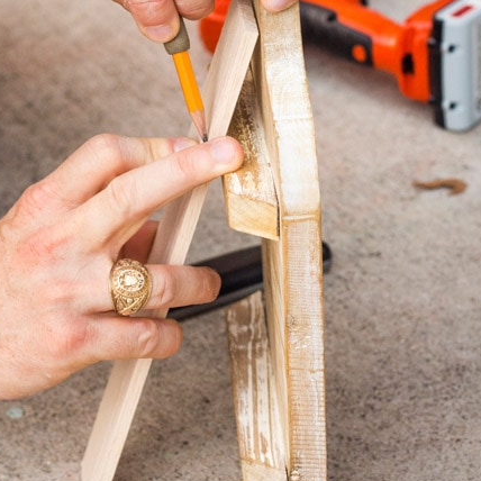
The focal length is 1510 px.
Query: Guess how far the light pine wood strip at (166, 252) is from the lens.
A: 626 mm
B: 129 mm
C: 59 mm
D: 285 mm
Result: A
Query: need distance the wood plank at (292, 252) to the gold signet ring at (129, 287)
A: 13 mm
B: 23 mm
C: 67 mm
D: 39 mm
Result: C
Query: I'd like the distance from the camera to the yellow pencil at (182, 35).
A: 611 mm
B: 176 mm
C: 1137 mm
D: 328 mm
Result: A
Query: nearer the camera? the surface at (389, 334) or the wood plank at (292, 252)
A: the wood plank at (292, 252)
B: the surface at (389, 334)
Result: A
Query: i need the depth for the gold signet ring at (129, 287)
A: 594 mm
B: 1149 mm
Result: A
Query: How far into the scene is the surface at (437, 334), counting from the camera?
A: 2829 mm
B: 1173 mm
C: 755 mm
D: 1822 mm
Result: C
